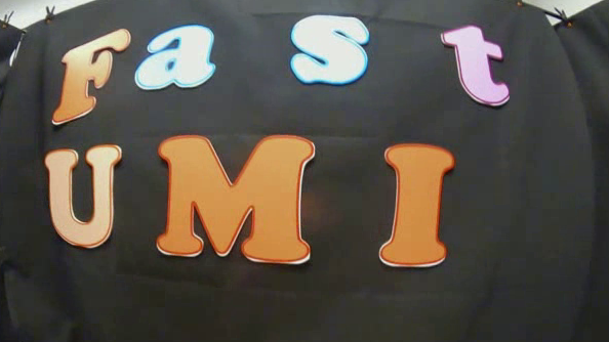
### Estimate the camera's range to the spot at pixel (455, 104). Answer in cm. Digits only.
75.3

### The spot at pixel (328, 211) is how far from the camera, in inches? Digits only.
27.6

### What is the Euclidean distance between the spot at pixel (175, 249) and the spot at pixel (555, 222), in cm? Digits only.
96.5

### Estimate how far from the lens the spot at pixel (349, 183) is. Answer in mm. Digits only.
712

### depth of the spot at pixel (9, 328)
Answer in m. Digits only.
0.706

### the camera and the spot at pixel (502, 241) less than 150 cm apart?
Yes

